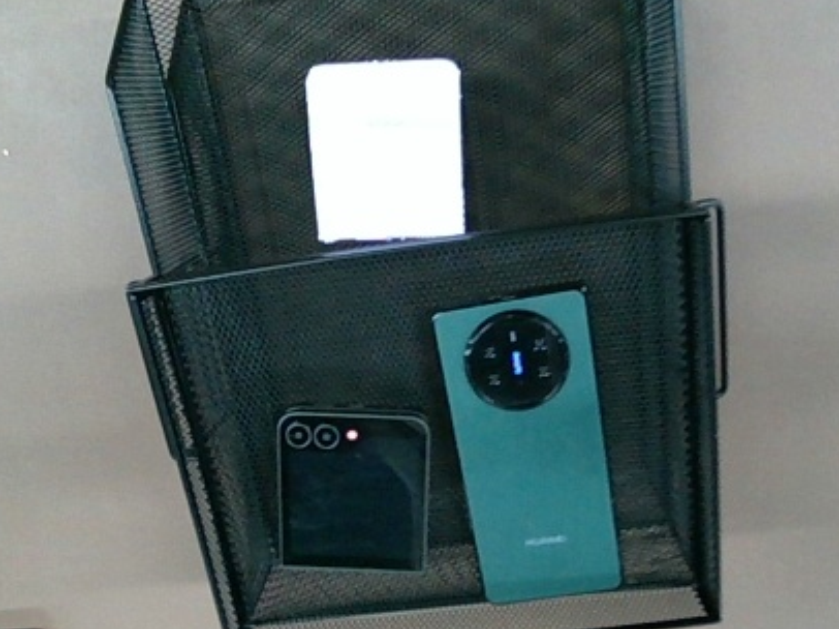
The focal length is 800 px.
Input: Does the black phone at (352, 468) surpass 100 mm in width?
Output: No.
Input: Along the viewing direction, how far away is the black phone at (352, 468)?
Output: Roughly 0.422 m.
